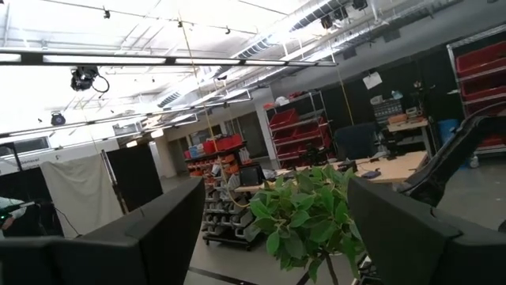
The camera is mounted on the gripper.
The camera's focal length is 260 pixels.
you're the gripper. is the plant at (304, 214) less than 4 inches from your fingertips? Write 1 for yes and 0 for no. 0
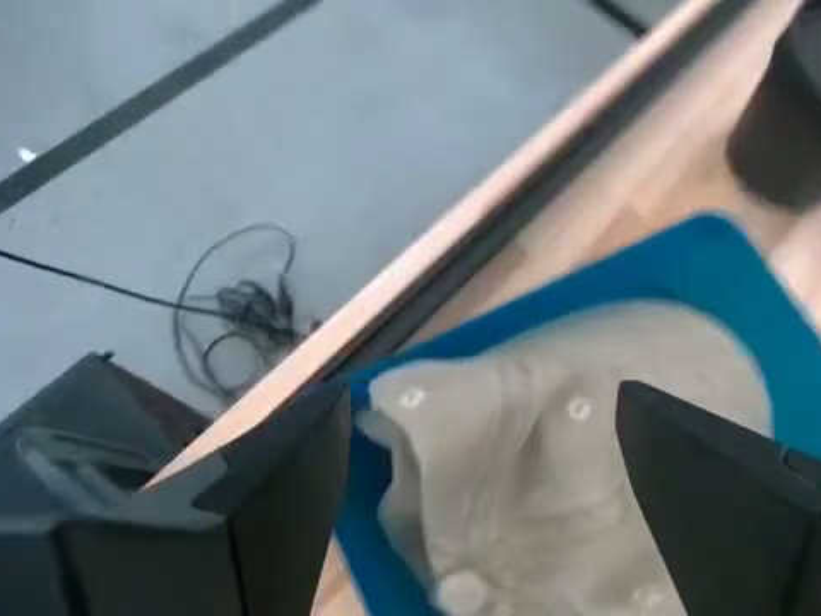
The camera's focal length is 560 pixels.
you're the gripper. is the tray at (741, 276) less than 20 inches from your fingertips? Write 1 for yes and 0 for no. 1
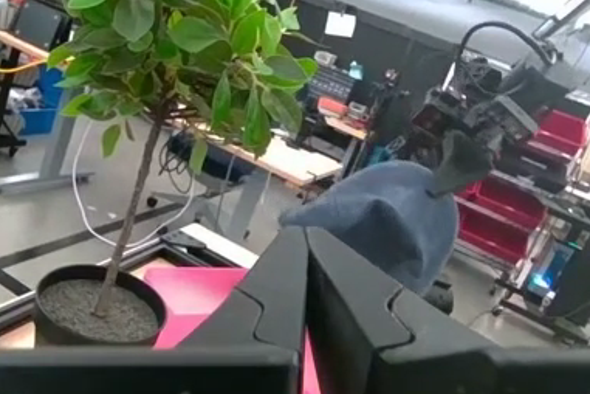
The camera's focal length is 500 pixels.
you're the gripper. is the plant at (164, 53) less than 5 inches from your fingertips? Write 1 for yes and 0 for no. 0
